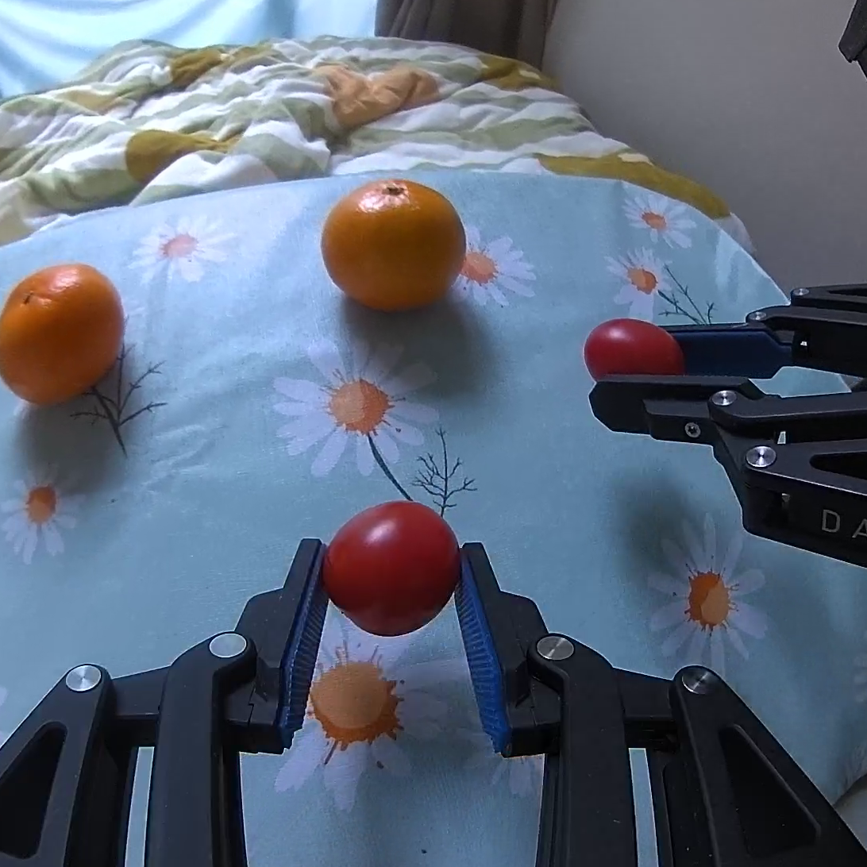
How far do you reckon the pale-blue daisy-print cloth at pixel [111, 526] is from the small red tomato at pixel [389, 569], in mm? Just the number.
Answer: 107
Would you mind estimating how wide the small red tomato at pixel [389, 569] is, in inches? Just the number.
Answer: 1.3
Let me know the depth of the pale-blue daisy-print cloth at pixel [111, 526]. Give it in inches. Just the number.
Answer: 5.8
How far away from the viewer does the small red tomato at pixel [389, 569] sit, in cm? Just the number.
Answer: 10.3
